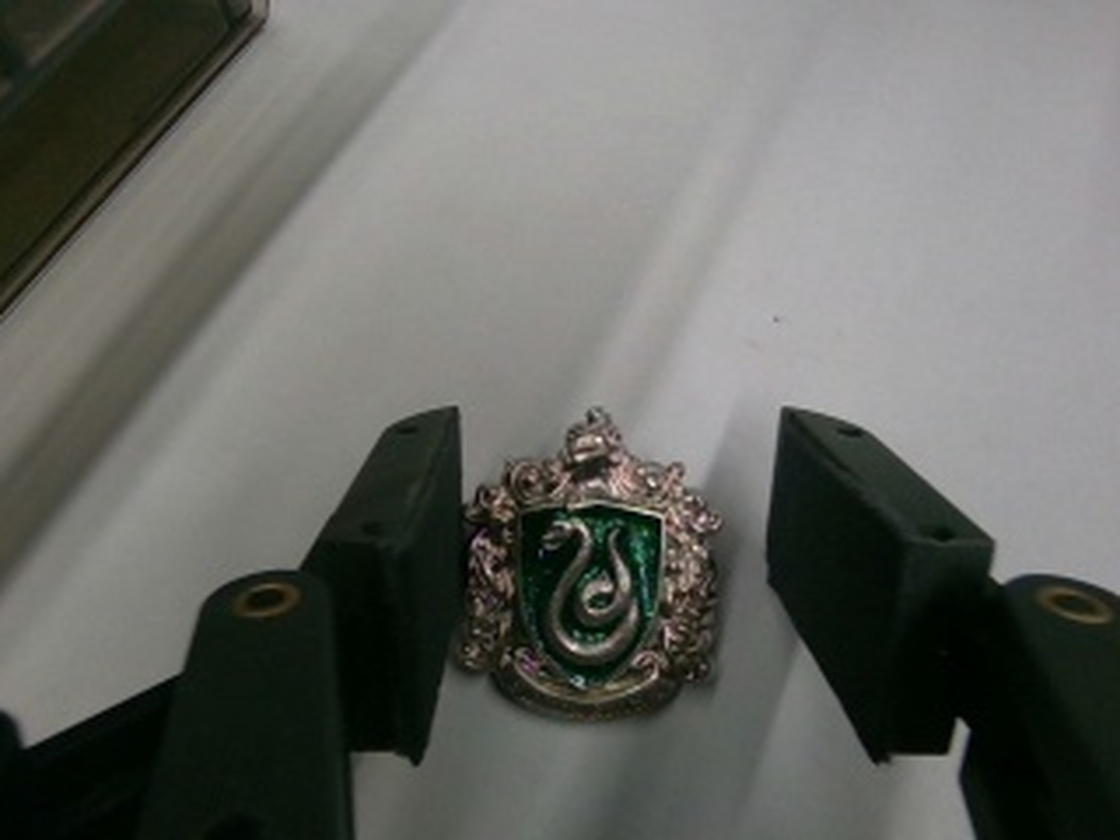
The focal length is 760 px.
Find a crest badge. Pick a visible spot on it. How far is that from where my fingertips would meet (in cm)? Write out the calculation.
Where the fingertips would meet: pixel (618, 470), depth: about 11.4 cm
Crest badge: pixel (593, 586), depth: about 9.9 cm
Forward = object depth - fingertip depth = 9.9 - 11.4 = -1.5 cm
Right of the fingertips: about -0.4 cm
Down from the fingertips: about 1.4 cm
Distance = sqrt(forward^2 + right^2 + down^2) = sqrt((-1.5)^2 + (-0.4)^2 + 1.4^2) = 2.1 cm
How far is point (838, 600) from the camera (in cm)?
7.8
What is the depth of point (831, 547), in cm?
8.0
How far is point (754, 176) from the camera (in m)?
0.143
